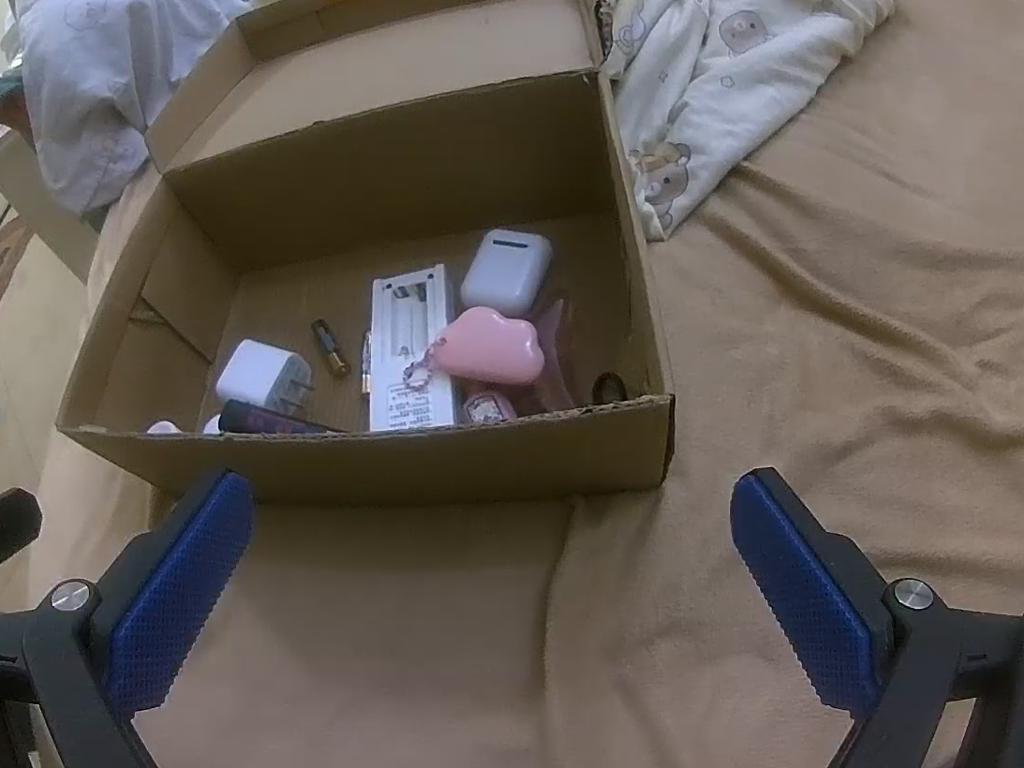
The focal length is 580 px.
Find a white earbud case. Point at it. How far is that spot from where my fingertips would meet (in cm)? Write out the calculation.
Where the fingertips would meet: pixel (501, 468), depth ≈ 12.9 cm
White earbud case: pixel (506, 270), depth ≈ 31.9 cm
Forward = object depth - fingertip depth = 31.9 - 12.9 = 19.0 cm
Right of the fingertips ≈ 0.4 cm
Down from the fingertips ≈ -5.8 cm
Total distance = √(forward² + right² + down²) = √(19.0² + 0.4² + (-5.8)²) = 19.9 cm
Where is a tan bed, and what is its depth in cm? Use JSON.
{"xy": [876, 457], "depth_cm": 21.7}
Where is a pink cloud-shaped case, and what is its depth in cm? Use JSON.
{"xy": [497, 349], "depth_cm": 27.6}
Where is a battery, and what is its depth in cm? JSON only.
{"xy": [330, 349], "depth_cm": 33.3}
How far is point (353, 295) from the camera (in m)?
0.363
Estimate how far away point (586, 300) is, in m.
0.317
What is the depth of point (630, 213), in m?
0.218
